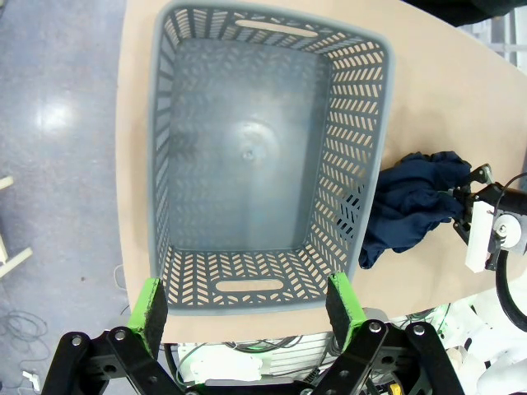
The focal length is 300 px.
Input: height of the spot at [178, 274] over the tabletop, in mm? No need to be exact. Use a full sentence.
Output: Relative to the tabletop, the height of the spot at [178, 274] is 62 millimetres.
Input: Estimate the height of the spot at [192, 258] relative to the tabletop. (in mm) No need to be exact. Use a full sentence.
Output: Measured up from the tabletop, the spot at [192, 258] is at 22 millimetres.
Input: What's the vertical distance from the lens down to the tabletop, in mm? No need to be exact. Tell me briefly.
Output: The camera is 373 millimetres above the tabletop.
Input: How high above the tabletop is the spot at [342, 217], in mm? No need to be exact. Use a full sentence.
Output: Measured up from the tabletop, the spot at [342, 217] is at 83 millimetres.
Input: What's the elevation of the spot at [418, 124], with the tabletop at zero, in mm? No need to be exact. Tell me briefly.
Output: The spot at [418, 124] is 0 millimetres above the tabletop.
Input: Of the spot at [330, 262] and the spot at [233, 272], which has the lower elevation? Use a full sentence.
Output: Of the spot at [330, 262] and the spot at [233, 272], the spot at [233, 272] is lower.
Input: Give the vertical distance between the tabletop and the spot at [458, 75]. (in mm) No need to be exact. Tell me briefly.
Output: The spot at [458, 75] is 0 millimetres above the tabletop.
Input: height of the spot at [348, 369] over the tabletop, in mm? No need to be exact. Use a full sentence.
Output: Relative to the tabletop, the height of the spot at [348, 369] is 326 millimetres.
